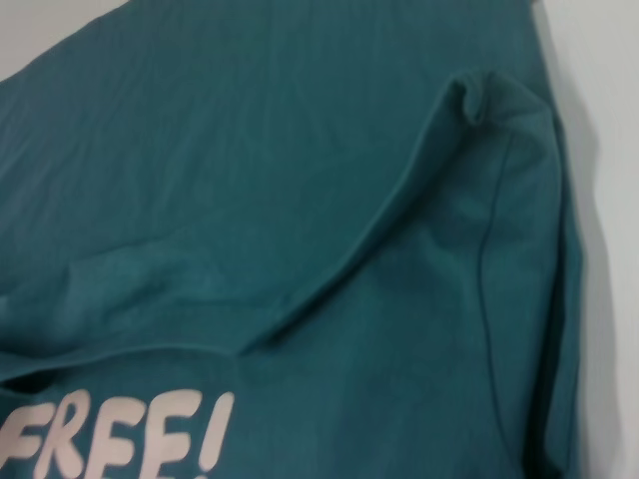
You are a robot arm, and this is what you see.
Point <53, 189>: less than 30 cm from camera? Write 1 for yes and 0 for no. 0
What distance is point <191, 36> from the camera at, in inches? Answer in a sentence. In camera coordinates, point <191, 36> has a depth of 18.0 in.
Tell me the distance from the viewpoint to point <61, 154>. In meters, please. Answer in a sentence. Point <61, 154> has a depth from the camera of 0.492 m.
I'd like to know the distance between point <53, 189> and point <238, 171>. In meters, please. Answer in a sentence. distance from point <53, 189> to point <238, 171> is roughly 0.193 m
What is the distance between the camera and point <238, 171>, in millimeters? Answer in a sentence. From the viewpoint of this photo, point <238, 171> is 368 mm away.
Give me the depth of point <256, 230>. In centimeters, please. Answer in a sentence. The estimated depth of point <256, 230> from the camera is 33.9 cm.
